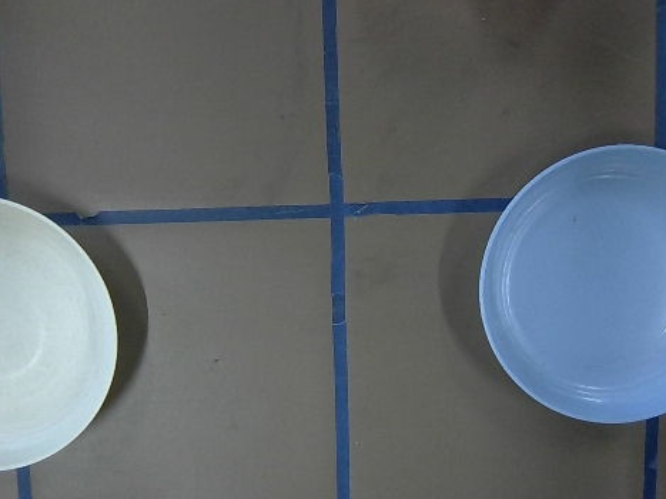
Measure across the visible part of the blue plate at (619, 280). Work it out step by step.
Actual size ≈ 19.9 cm
Edge pixels: (618, 146), (618, 421)
Size in the image = 421 - 146 = 275 px
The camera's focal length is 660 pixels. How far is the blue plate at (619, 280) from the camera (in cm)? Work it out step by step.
Distance from the camera = focal length × actual size / size in the image = 660 × 19.9 / 275 = 47.8 cm
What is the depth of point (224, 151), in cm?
48.7
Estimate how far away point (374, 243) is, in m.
0.49
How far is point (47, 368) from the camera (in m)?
0.50
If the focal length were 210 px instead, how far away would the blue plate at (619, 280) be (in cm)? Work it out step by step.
Distance from the camera = focal length × actual size / size in the image = 210 × 19.9 / 275 = 15.2 cm
